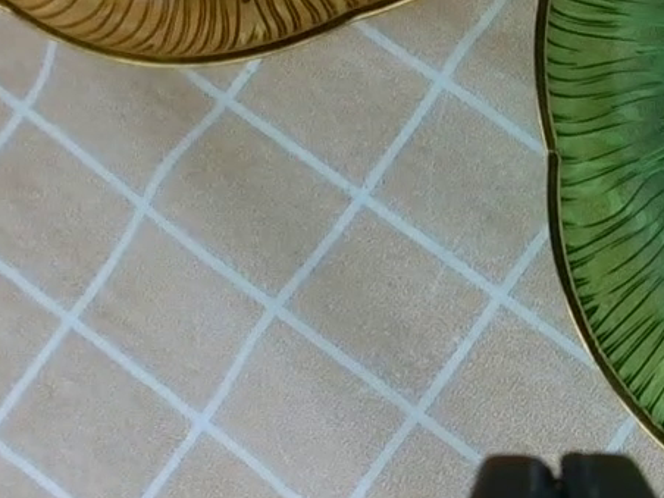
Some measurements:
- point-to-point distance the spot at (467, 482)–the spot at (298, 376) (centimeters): 5.5
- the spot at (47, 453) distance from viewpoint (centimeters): 39.0
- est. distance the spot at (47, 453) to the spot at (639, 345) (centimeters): 17.0
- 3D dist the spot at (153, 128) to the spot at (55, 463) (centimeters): 9.8
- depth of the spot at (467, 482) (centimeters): 36.2
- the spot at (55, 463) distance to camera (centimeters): 38.9
